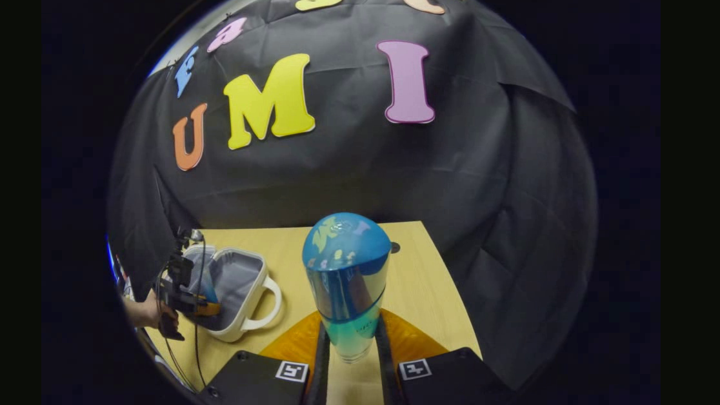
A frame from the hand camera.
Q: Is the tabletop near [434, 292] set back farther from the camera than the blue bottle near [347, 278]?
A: Yes
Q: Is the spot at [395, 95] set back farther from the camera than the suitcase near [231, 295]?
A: Yes
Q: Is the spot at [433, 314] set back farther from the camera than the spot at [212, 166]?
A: No
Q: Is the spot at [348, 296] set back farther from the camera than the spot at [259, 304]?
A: No
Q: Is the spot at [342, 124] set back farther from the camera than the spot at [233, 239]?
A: No
